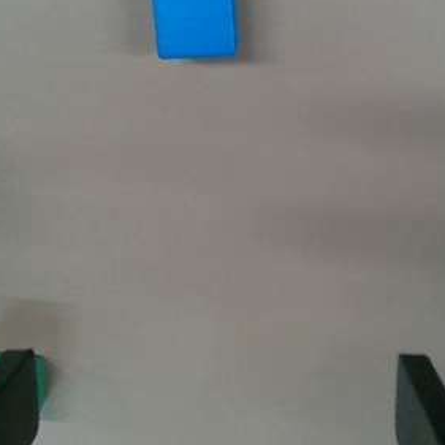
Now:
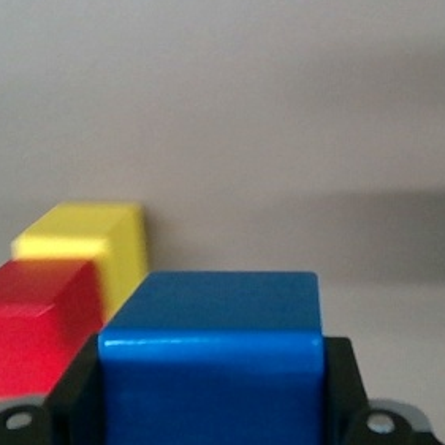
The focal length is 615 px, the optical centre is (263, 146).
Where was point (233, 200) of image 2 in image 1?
out of view
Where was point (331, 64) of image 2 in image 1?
out of view
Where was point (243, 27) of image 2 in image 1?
out of view
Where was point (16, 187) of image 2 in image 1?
out of view
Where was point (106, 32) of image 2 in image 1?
out of view
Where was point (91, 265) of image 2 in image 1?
out of view
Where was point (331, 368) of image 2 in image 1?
on the gripper
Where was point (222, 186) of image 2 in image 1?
out of view
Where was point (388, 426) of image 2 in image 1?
on the gripper
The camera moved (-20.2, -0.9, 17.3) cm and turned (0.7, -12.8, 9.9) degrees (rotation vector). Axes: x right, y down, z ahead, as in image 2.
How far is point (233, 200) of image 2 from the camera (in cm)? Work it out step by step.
In image 1: out of view, so can't triangulate
Estimated depth ≈ 33.9 cm
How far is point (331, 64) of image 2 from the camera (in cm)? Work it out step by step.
In image 1: out of view, so can't triangulate
Estimated depth ≈ 30.8 cm
